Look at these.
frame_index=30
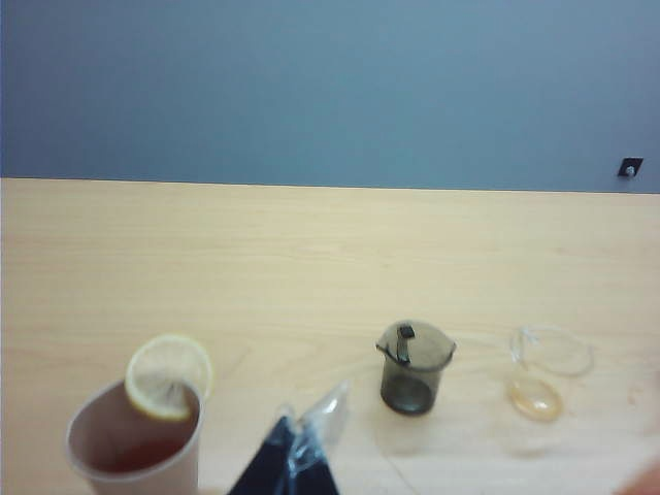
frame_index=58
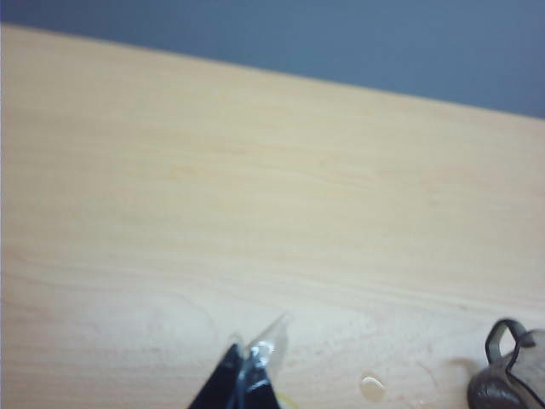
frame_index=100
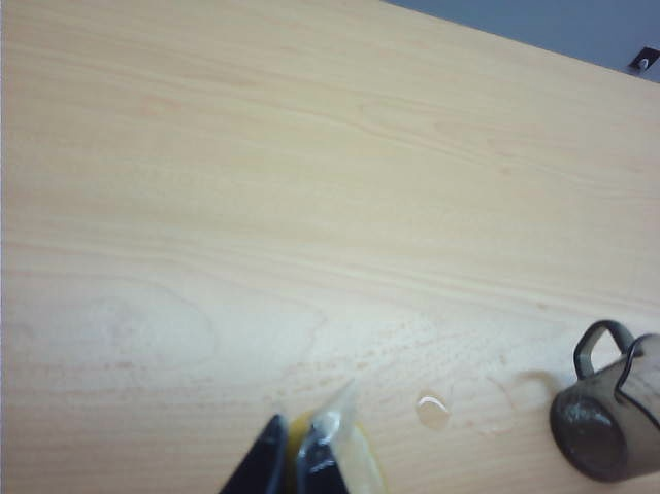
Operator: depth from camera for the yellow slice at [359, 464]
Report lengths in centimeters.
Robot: 20.6 centimeters
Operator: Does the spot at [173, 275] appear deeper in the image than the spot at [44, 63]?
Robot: nope
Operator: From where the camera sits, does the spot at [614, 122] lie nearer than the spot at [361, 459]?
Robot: nope
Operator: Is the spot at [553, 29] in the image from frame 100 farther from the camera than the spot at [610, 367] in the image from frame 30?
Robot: yep
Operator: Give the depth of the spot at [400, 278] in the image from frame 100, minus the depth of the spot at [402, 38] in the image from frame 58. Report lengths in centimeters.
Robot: -23.1 centimeters
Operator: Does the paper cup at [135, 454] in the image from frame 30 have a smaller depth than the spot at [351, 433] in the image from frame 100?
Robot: nope
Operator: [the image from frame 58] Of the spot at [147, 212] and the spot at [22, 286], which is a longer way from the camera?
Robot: the spot at [147, 212]
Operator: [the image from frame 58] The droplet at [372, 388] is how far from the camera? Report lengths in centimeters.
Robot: 25.9 centimeters
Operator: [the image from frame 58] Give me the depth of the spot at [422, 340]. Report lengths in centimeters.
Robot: 29.3 centimeters
